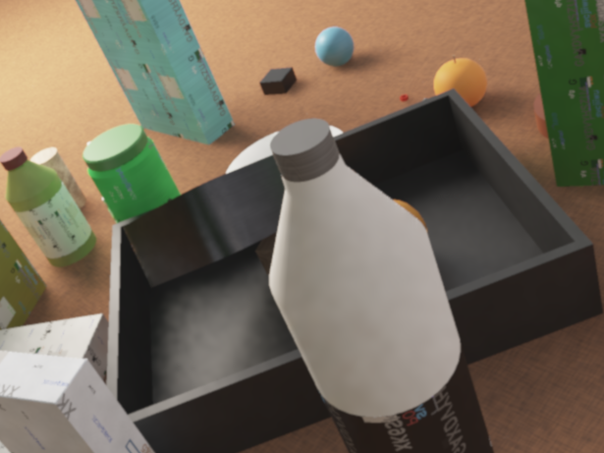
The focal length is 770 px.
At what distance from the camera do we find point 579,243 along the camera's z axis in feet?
1.922

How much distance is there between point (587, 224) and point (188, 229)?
36.4cm

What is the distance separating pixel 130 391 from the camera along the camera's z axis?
65.8cm

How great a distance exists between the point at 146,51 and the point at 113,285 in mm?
405

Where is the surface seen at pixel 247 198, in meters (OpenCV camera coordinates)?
(-0.045, -0.023, 0.627)

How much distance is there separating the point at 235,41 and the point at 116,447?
947mm

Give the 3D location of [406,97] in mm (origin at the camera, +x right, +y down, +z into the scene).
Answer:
(134, -166, 990)

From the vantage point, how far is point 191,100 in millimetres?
1040

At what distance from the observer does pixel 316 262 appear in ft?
1.222

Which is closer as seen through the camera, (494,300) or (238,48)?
(494,300)

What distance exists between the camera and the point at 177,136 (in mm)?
1131

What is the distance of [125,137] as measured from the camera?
2.752 ft

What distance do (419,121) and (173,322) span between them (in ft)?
1.111

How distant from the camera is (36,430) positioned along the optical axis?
21.06 inches

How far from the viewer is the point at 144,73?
1.072 m
